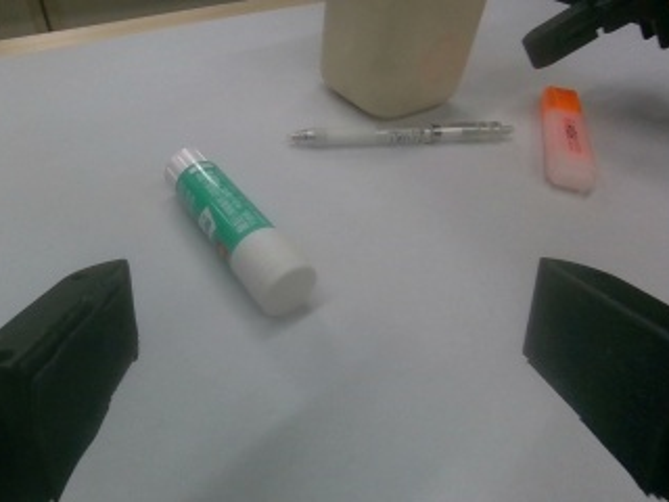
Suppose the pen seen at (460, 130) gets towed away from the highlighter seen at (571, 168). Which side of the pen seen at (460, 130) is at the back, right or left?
right
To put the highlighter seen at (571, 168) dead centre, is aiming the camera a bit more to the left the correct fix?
no
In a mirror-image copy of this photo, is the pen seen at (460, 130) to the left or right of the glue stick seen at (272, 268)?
left
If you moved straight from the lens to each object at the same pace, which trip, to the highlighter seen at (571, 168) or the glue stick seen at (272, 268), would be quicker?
the glue stick
